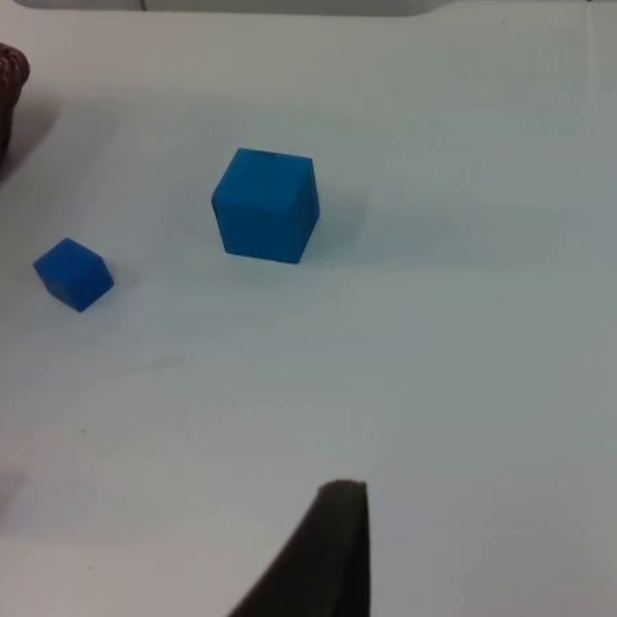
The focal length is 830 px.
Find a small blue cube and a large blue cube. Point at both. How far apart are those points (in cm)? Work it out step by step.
Small blue cube: pixel (73, 275), depth ≈ 49.6 cm
Large blue cube: pixel (265, 206), depth ≈ 49.6 cm
Gap in the image plane ≈ 12.0 cm
Depth gap = 49.6 - 49.6 = 0.0 cm
Distance = √(gap in the image plane² + depth gap²) = √(12.0² + 0.0²) = 12.0 cm
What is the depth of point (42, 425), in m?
0.46
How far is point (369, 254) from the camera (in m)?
0.54
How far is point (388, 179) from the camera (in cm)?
58.3
